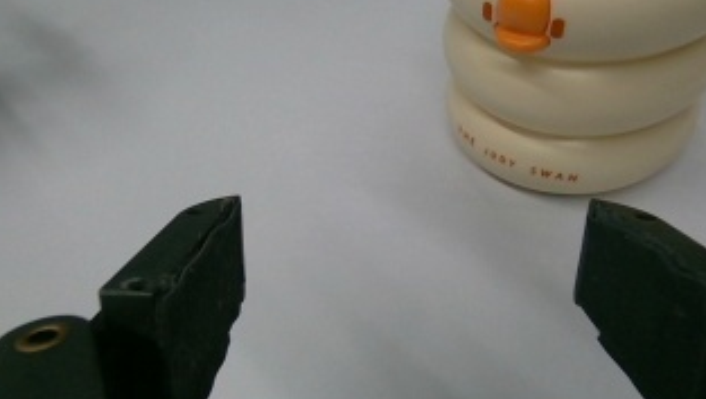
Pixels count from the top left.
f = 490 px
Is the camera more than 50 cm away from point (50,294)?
nope
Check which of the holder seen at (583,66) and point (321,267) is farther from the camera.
point (321,267)
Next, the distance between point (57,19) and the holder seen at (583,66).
~41.7 cm
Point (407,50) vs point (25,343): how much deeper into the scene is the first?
~22.1 cm
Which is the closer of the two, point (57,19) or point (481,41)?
point (481,41)
